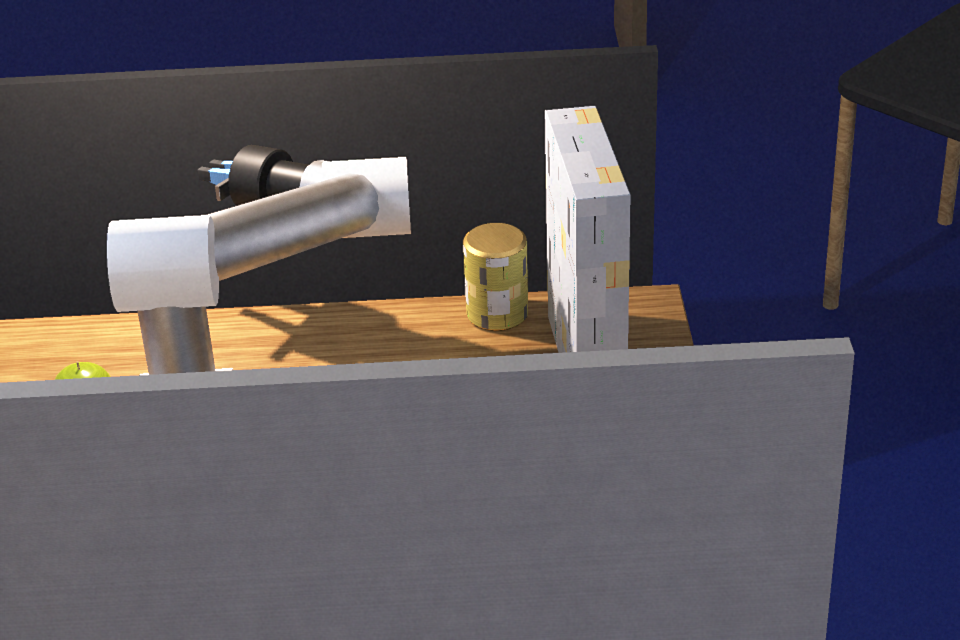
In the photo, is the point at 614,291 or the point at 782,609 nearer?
the point at 782,609

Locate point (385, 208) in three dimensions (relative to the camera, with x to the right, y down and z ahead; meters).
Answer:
(-0.104, -0.123, 2.069)

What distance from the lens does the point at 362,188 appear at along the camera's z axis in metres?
2.047

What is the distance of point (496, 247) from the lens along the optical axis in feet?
7.144

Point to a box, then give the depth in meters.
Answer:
(586,234), 1.958 meters

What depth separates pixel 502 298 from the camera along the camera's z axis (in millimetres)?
2200

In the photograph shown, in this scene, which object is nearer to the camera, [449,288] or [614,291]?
[614,291]

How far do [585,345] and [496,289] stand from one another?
0.191 metres

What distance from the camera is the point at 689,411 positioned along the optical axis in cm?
140.5

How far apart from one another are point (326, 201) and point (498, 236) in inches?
11.17

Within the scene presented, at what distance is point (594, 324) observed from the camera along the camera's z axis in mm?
2025

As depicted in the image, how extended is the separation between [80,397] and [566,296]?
31.78 inches

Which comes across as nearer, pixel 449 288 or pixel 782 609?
pixel 782 609

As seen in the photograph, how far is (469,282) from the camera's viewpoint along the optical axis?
2207 mm

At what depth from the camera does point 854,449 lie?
10.141 ft

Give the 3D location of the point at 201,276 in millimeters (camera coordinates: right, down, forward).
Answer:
(-259, -40, 1746)

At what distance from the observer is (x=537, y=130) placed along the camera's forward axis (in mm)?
2533

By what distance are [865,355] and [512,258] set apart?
1.304 metres
